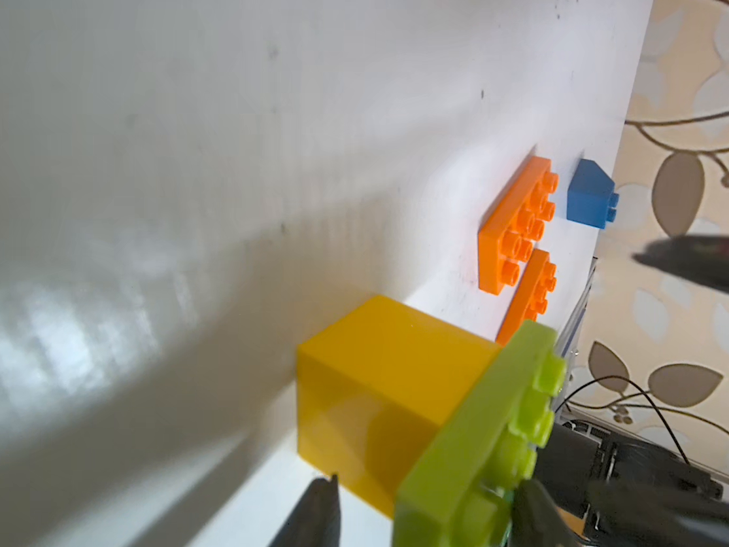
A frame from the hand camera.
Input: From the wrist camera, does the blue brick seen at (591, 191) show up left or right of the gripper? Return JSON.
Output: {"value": "right"}
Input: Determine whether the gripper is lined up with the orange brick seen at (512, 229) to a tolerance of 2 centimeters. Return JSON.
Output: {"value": false}
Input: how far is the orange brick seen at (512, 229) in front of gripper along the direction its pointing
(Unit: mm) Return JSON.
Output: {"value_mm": 110}
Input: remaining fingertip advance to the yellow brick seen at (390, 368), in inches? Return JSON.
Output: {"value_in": 0.5}
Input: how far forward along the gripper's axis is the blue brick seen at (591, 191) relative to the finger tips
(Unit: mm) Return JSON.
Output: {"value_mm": 232}
